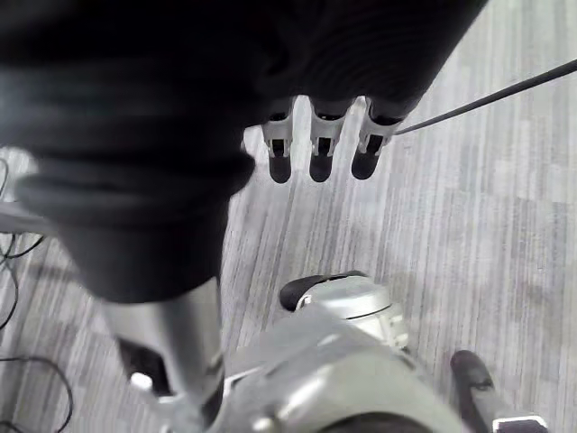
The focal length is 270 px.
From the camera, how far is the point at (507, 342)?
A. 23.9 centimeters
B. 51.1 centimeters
B.
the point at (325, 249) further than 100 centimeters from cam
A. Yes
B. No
B.
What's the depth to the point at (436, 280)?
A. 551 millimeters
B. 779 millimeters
A.
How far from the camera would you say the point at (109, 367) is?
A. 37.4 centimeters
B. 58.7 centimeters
B.
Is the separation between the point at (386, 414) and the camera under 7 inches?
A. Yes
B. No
A.
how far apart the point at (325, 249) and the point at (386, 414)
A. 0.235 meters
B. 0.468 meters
B.
